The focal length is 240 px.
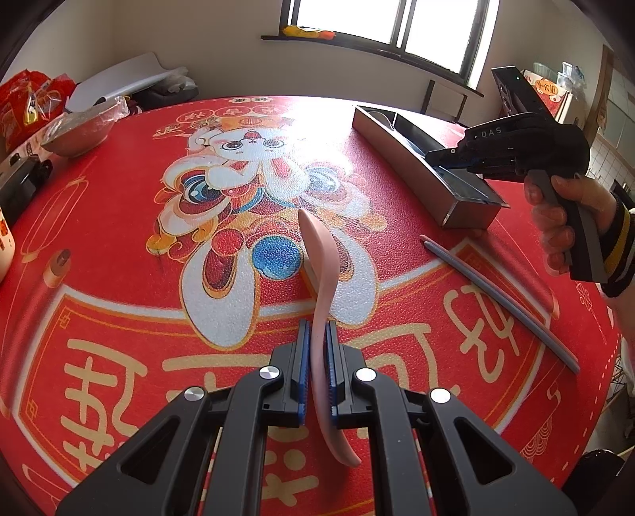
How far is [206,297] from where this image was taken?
0.449ft

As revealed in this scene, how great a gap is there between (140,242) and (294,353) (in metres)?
0.152

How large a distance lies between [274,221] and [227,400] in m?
0.140

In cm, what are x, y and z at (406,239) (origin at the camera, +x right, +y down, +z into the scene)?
(7.6, -2.0, 19.4)

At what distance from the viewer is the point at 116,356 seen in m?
0.100

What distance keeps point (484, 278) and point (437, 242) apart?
0.178ft

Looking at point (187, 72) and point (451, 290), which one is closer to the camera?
point (451, 290)

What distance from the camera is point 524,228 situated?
0.261 metres

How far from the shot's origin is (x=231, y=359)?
11.6cm

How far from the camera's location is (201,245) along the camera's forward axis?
0.530 ft

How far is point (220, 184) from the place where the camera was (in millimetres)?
212

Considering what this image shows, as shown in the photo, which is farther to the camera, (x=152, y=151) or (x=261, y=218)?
(x=152, y=151)

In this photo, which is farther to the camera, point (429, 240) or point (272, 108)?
point (272, 108)

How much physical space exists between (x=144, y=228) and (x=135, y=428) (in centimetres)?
15.2

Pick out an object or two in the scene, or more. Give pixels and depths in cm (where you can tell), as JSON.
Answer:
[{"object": "grey chopstick", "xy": [500, 296], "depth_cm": 16.3}, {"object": "red festive cloth", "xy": [119, 246], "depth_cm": 15.0}, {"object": "pink spoon", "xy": [320, 278]}]

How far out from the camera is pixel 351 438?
0.097m

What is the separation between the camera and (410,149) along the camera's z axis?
0.765 ft

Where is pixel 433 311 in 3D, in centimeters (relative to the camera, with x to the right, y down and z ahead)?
(8.0, 3.2, 15.1)
